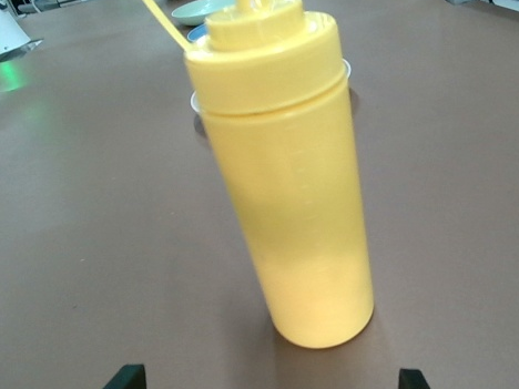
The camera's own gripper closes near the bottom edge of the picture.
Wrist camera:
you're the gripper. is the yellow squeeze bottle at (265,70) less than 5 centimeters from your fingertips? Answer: no
